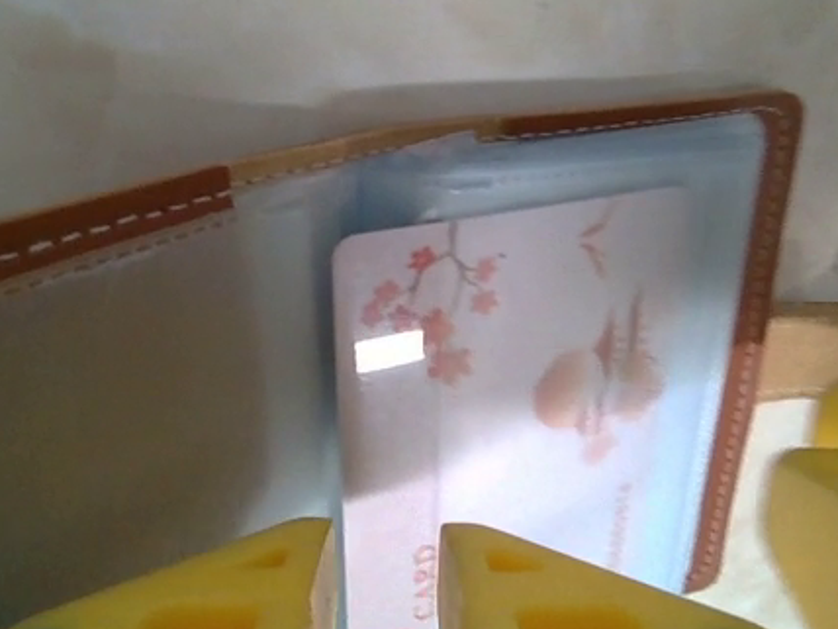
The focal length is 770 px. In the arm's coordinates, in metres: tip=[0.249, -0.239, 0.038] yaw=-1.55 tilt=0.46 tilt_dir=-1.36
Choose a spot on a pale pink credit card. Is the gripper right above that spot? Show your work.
Pale pink credit card: pixel (510, 373)
Going straight down, the gripper lands at: (349, 501)
Offset right in the image ≈ 0.023 m
Offset up in the image ≈ 0.015 m
Image right, in the arm's axes = (cos(yaw), sin(yaw)) = (cos(-1.55), sin(-1.55)) = (0.021, -1.000)
Image up, in the arm's axes = (-sin(yaw), cos(yaw)) = (1.000, 0.021)
Move = offset right × image right + offset up × image up = 0.023 × (0.021, -1.000) + 0.015 × (1.000, 0.021) = (0.015, -0.023) m
New position = tip + move = (0.249, -0.239) + (0.015, -0.023) = (0.264, -0.262) m
Length of the move = √(0.015² + (-0.023)²) = 0.027 m
Lined up (within 0.02 m)? 0.027 ≥ 0.02, so no
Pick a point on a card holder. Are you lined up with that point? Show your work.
Card holder: pixel (36, 408)
Going straight down, the gripper lands at: (349, 501)
Offset right in the image ≈ -0.037 m
Offset up in the image ≈ 0.018 m
Image right, in the arm's axes = (cos(yaw), sin(yaw)) = (cos(-1.55), sin(-1.55)) = (0.021, -1.000)
Image up, in the arm's axes = (-sin(yaw), cos(yaw)) = (1.000, 0.021)
Move = offset right × image right + offset up × image up = -0.037 × (0.021, -1.000) + 0.018 × (1.000, 0.021) = (0.017, 0.037) m
New position = tip + move = (0.249, -0.239) + (0.017, 0.037) = (0.266, -0.202) m
Length of the move = √(0.017² + 0.037²) = 0.041 m
Lined up (within 0.02 m)? 0.041 ≥ 0.02, so no
